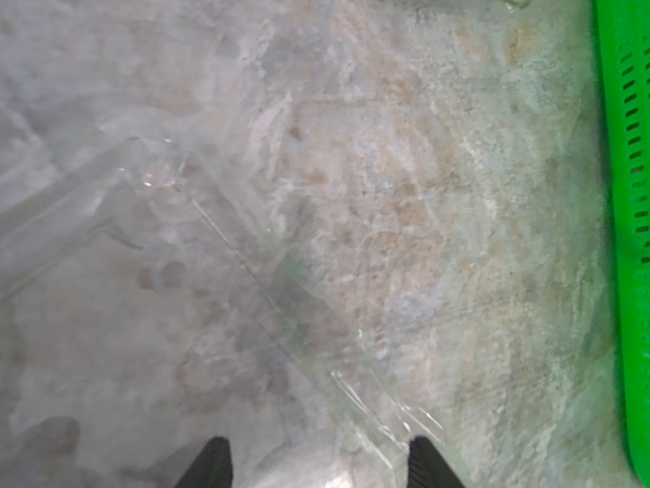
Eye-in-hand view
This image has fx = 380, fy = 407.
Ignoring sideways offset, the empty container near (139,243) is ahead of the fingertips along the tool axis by 3.8 centimeters.
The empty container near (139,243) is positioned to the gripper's left.
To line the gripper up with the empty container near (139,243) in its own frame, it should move 5.4 centimeters to the left and 3.5 centimeters up.
